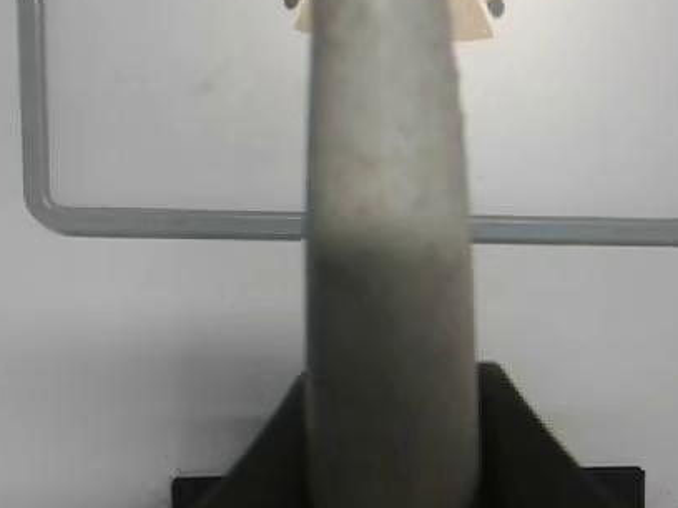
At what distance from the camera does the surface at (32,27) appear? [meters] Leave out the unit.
0.263

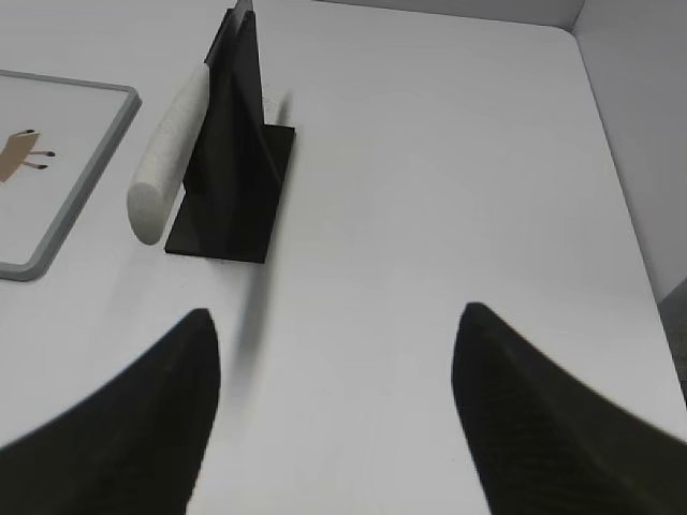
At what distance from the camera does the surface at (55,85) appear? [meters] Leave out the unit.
0.518

